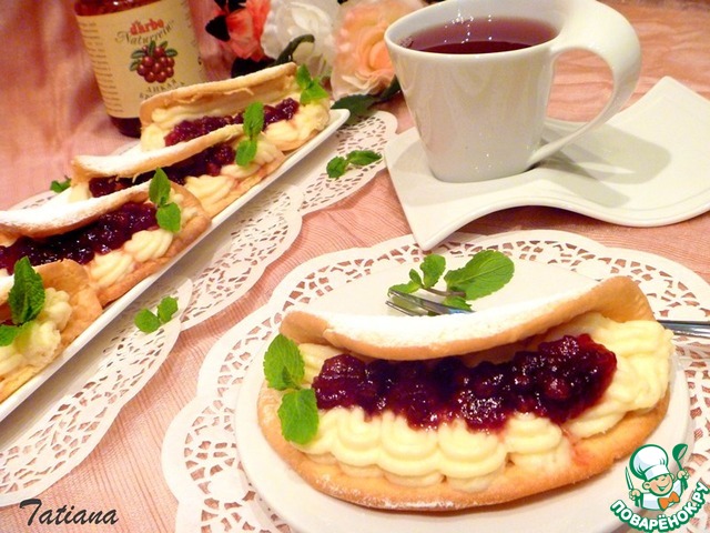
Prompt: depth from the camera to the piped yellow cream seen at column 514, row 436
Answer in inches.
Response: 11.2 in.

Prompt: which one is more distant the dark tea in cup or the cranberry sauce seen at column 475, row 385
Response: The dark tea in cup.

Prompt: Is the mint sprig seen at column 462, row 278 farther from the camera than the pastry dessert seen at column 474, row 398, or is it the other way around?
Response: The mint sprig.

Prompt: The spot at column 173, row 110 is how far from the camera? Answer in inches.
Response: 19.7 in.

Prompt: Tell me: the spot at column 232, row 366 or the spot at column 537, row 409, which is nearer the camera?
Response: The spot at column 537, row 409.

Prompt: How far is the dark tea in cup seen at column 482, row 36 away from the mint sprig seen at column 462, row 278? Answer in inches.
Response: 5.3 in.

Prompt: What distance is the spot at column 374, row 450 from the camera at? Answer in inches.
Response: 11.4 in.

